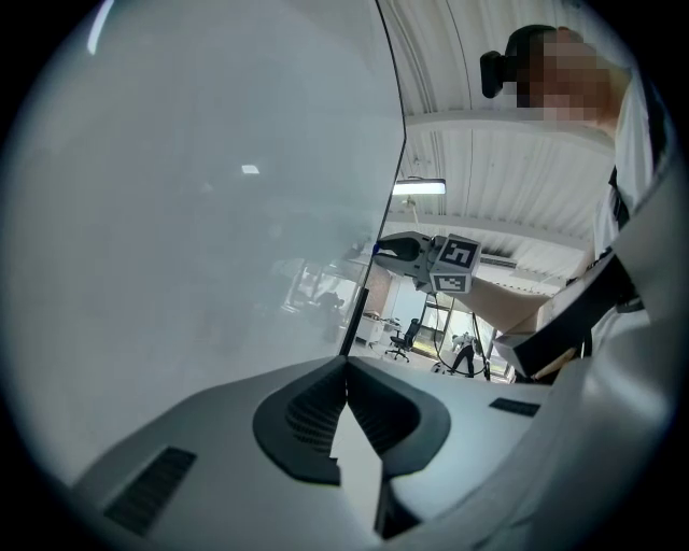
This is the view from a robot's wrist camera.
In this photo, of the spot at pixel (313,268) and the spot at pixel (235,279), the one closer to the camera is the spot at pixel (235,279).
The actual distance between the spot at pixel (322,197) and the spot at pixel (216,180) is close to 12 cm.
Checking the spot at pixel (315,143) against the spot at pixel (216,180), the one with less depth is the spot at pixel (216,180).
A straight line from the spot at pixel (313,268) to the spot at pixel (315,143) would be 14 cm long.
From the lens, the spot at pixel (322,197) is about 18 cm away.
